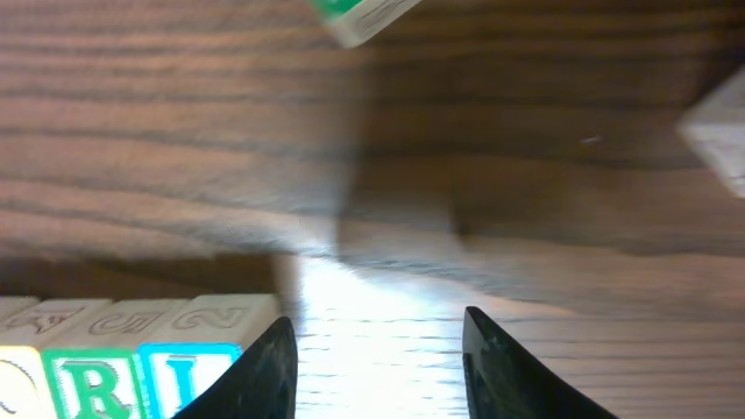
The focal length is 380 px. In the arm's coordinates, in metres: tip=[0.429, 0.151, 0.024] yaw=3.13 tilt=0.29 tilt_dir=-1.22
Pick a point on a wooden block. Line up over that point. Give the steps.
Wooden block: at (194, 347)
Where the gripper would land: (378, 298)
Gap right in the picture: about -0.047 m
Gap up in the picture: about -0.004 m
Picture right, in the arm's axes = (cos(yaw), sin(yaw)) = (cos(3.13), sin(3.13)) = (-1.000, 0.012)
Picture up, in the arm's axes = (-sin(yaw), cos(yaw)) = (-0.012, -1.000)
Move = gap right * picture right + gap up * picture up = -0.047 * (-1.000, 0.012) + (-0.004) * (-0.012, -1.000) = (0.047, 0.003) m
Target = tip + move = (0.429, 0.151) + (0.047, 0.003) = (0.476, 0.154) m
Distance to move = sqrt(0.047^2 + 0.003^2) = 0.047 m
Lined up already (within 0.02 m)? 0.047 >= 0.02, so no
